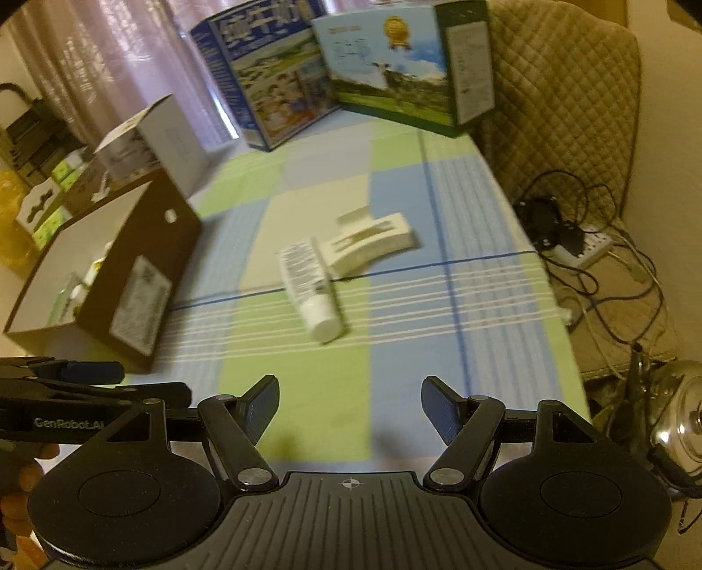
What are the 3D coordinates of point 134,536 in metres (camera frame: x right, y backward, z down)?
(-0.033, -0.031, 0.035)

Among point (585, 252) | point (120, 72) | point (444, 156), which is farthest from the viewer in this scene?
point (120, 72)

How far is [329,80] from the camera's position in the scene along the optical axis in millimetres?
485

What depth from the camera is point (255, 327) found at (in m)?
0.302

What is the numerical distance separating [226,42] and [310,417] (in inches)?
19.60

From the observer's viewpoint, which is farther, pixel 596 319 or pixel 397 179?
pixel 596 319

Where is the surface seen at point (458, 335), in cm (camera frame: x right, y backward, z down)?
(8.1, -24.6, 2.6)

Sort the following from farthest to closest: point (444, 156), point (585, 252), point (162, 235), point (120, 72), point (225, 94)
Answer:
point (120, 72) > point (585, 252) > point (225, 94) > point (444, 156) > point (162, 235)

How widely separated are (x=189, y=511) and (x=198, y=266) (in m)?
0.384

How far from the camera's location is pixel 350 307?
28.7cm

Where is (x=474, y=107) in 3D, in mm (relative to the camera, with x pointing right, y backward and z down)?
(167, -374, -270)

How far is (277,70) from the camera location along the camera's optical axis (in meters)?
0.418

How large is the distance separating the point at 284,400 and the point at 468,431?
21.2 centimetres

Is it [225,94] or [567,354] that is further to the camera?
[225,94]

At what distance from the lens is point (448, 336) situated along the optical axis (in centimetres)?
24.8

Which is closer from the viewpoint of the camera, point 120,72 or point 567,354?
point 567,354

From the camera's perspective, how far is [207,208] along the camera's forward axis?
0.452 meters

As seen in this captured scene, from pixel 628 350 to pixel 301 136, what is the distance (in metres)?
0.699

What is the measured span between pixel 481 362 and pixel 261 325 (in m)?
0.199

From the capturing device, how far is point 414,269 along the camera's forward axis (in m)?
0.291

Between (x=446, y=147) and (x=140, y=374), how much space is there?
46.5cm

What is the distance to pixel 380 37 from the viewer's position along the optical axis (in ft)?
1.090

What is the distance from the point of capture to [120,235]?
271mm
